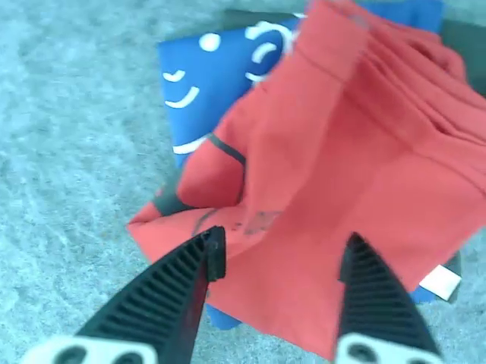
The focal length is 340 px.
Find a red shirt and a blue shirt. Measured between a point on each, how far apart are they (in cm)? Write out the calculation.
Red shirt: pixel (342, 175), depth ≈ 17.5 cm
Blue shirt: pixel (220, 67), depth ≈ 17.2 cm
Difference in the image plane ≈ 8.2 cm
Depth difference = 17.5 − 17.2 = 0.3 cm
Total distance = √(difference in the image plane² + depth difference²) = √(8.2² + 0.3²) = 8.2 cm
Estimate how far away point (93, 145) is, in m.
0.212
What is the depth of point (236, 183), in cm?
17.5
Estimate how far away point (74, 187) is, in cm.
22.0
